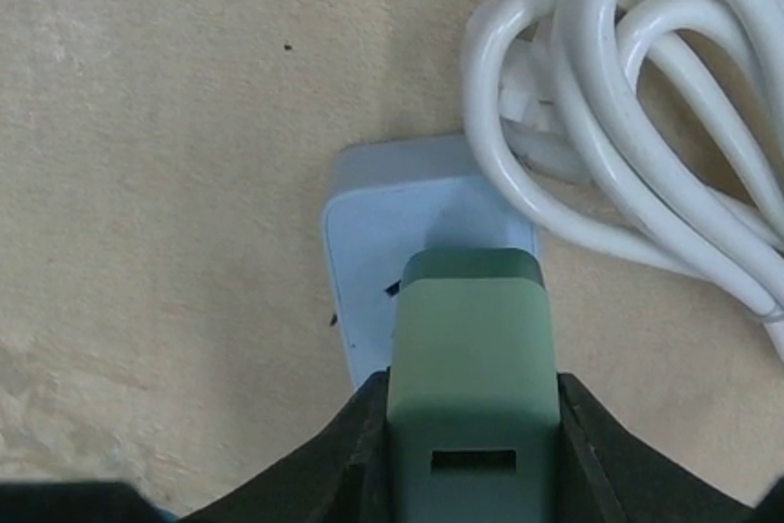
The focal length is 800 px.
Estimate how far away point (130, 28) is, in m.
0.160
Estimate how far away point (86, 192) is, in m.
0.176
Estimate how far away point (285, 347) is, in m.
0.202
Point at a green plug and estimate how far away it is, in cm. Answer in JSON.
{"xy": [474, 369], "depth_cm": 11.7}
